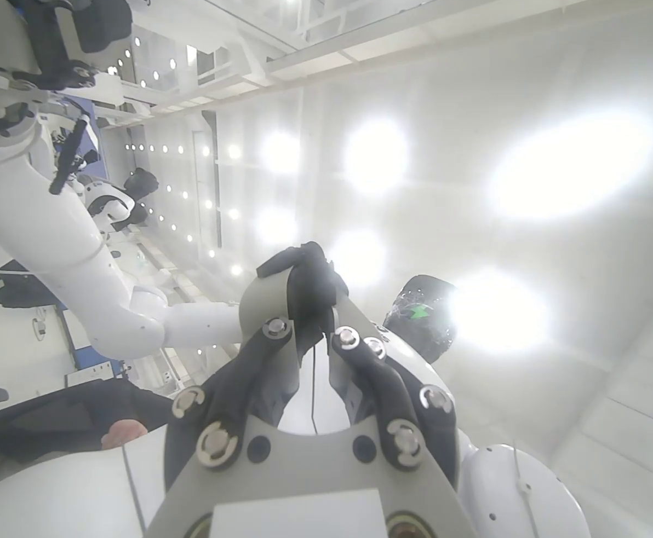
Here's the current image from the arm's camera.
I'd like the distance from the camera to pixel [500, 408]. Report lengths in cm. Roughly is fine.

449cm.

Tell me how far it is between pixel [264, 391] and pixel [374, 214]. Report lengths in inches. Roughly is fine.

186in.

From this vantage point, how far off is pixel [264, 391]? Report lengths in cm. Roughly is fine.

8cm.

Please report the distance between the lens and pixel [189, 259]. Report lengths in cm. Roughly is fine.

679cm.

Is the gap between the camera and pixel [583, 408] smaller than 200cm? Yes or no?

No.

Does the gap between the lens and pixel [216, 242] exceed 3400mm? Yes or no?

Yes.

